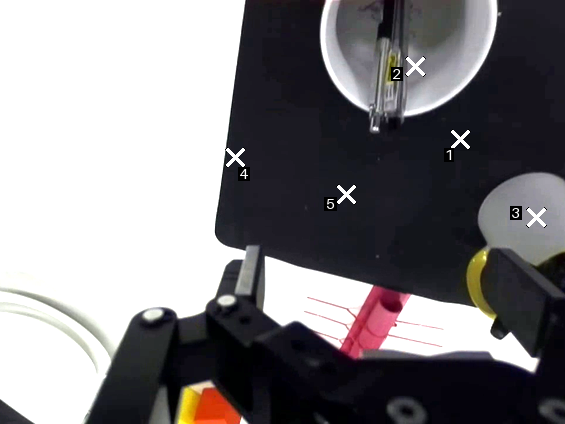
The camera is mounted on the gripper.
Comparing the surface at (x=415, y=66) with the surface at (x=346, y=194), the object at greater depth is the surface at (x=346, y=194).
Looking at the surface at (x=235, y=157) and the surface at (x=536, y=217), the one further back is the surface at (x=235, y=157).
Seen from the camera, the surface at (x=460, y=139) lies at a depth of thirty-four centimetres.
